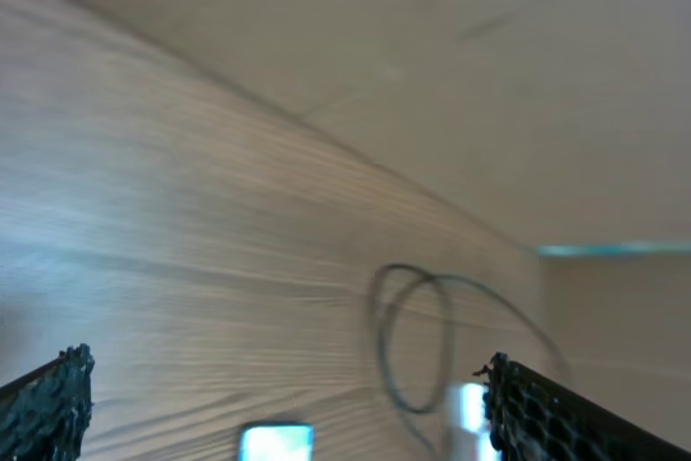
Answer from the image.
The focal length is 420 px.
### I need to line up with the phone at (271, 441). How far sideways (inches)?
0.7 in to the left.

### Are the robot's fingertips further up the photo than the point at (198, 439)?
Yes.

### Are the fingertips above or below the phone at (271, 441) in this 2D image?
Above.

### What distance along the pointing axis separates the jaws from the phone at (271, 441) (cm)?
16.3 cm.

